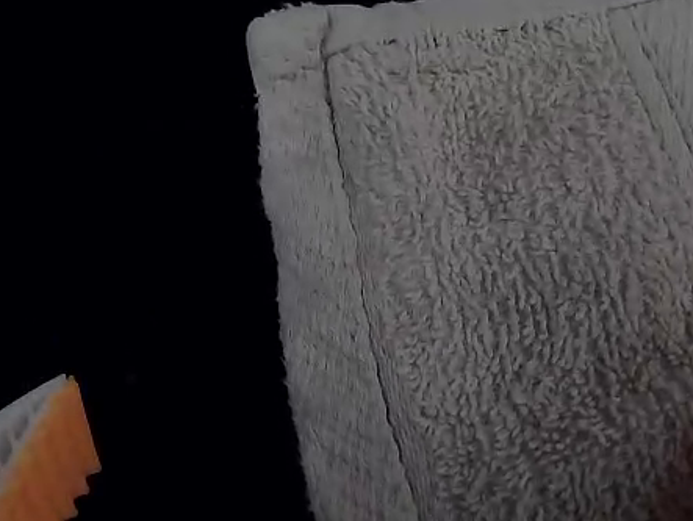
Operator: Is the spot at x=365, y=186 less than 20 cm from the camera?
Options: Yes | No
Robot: Yes
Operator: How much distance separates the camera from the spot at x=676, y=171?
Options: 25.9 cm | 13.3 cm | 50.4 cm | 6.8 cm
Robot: 13.3 cm
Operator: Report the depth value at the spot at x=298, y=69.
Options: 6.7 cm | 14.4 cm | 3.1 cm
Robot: 14.4 cm
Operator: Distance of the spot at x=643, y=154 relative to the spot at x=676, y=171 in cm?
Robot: 0.6 cm.
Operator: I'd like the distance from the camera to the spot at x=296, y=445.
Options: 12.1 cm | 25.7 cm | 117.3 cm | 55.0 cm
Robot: 12.1 cm
